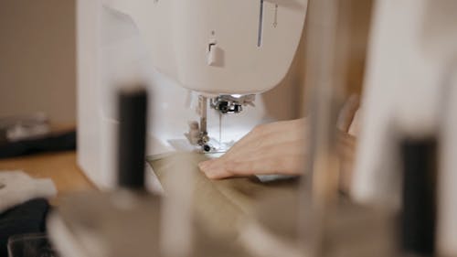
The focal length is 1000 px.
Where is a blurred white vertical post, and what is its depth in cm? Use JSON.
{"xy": [177, 211], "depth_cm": 68.7}
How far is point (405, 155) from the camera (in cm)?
60.7
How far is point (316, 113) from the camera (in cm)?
64.4
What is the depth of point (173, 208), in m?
0.688
